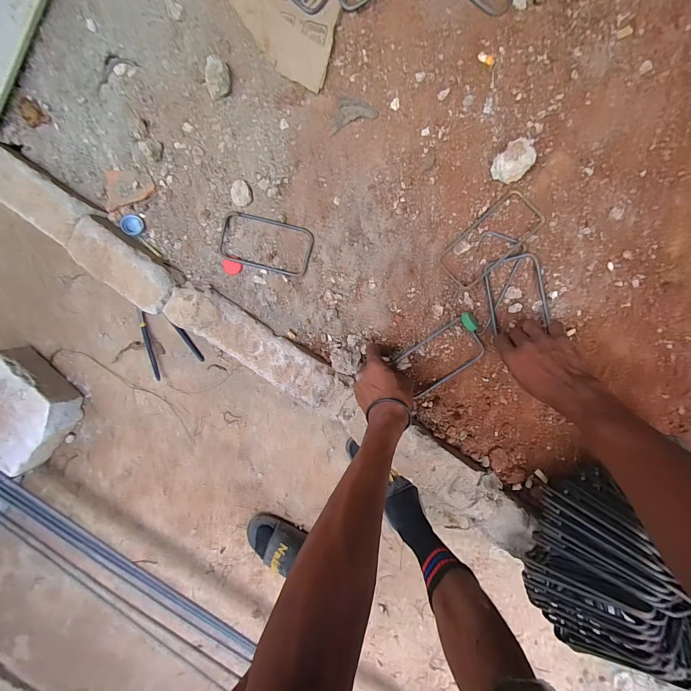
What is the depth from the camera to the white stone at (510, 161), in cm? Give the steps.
Opposite edges: (533, 140), (494, 180)
Physical size across the view ~ 7.8 cm
Apparent size = sqrt((533 - 494)**2 + (180 - 140)**2) = 56 px
Focal length ~ 320 px
Distance = focal length * physical size / apparent size = 320 * 7.8 / 56 = 44.6 cm
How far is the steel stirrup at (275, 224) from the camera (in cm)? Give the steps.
Opposite edges: (221, 233), (312, 256)
Physical size across the view ~ 14.8 cm
Apparent size = sqrt((312 - 221)**2 + (256 - 233)**2) = 94 px
Distance = focal length * physical size / apparent size = 320 * 14.8 / 94 = 50.4 cm
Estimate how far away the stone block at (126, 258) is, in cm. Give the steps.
Opposite edges: (74, 227), (168, 299)
Physical size across the view ~ 18.4 cm
Apparent size = sqrt((168 - 74)**2 + (299 - 227)**2) = 118 px
Distance = focal length * physical size / apparent size = 320 * 18.4 / 118 = 49.9 cm
